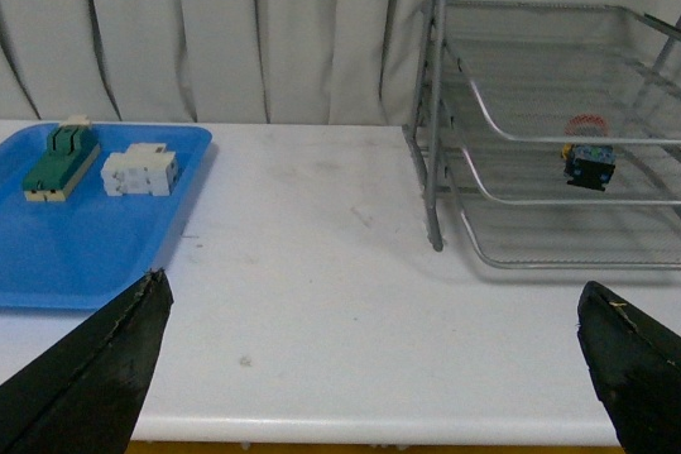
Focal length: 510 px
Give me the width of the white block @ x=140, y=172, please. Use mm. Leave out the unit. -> 82
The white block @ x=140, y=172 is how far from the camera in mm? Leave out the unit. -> 556
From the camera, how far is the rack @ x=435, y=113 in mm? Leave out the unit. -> 498
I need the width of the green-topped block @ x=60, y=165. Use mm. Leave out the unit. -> 51
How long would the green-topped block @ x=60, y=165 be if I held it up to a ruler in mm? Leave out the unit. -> 114
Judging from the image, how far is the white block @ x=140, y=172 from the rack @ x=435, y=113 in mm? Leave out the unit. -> 322
